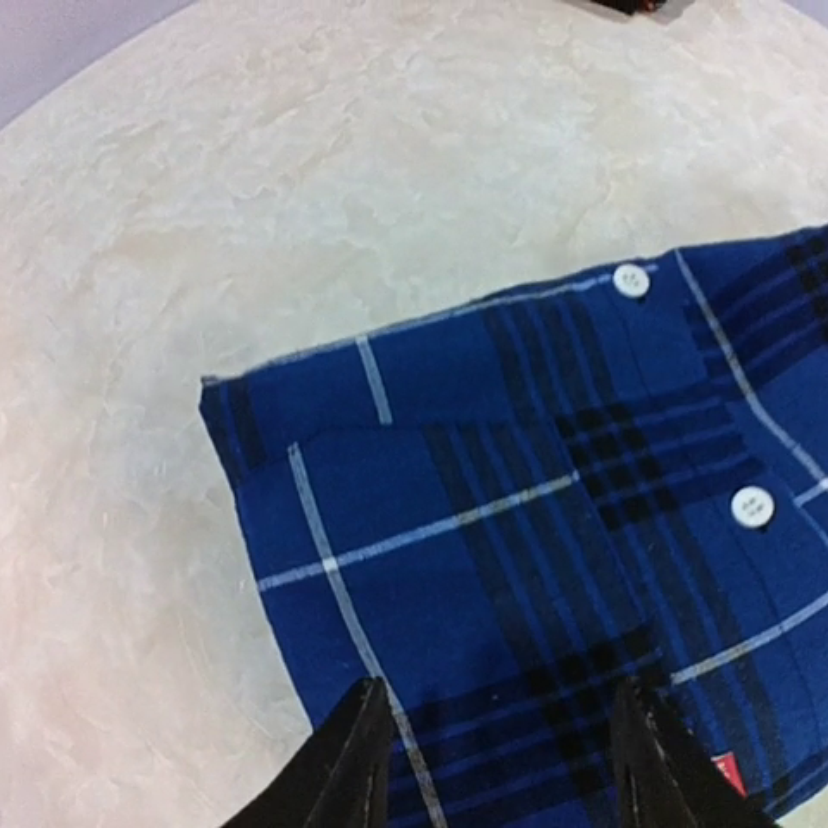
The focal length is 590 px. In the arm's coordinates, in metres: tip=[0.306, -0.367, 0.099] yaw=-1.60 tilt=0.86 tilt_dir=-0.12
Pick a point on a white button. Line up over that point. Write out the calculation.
White button: pixel (754, 508)
Spot straight below the gripper: (479, 690)
Gap right in the image: about 0.080 m
Gap up in the image: about 0.048 m
Image right, in the arm's axes = (cos(yaw), sin(yaw)) = (cos(-1.60), sin(-1.60)) = (-0.029, -1.000)
Image up, in the arm's axes = (-sin(yaw), cos(yaw)) = (1.000, -0.029)
Move = gap right * image right + gap up * image up = 0.080 * (-0.029, -1.000) + 0.048 * (1.000, -0.029) = (0.046, -0.081) m
Goal = tip + move = (0.306, -0.367) + (0.046, -0.081) = (0.352, -0.448) m
Length of the move = sqrt(0.046^2 + (-0.081)^2) = 0.093 m
Already lined up (within 0.02 m)? 0.093 >= 0.02, so no
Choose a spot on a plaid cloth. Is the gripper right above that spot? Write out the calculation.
Plaid cloth: pixel (482, 490)
Spot straight below the gripper: (479, 690)
Gap right in the image: about -0.001 m
Gap up in the image: about 0.054 m
Image right, in the arm's axes = (cos(yaw), sin(yaw)) = (cos(-1.60), sin(-1.60)) = (-0.029, -1.000)
Image up, in the arm's axes = (-sin(yaw), cos(yaw)) = (1.000, -0.029)
Move = gap right * image right + gap up * image up = -0.001 * (-0.029, -1.000) + 0.054 * (1.000, -0.029) = (0.054, -0.001) m
Goal = tip + move = (0.306, -0.367) + (0.054, -0.001) = (0.360, -0.368) m
Length of the move = sqrt(0.054^2 + (-0.001)^2) = 0.054 m
Lined up (within 0.02 m)? 0.054 >= 0.02, so no
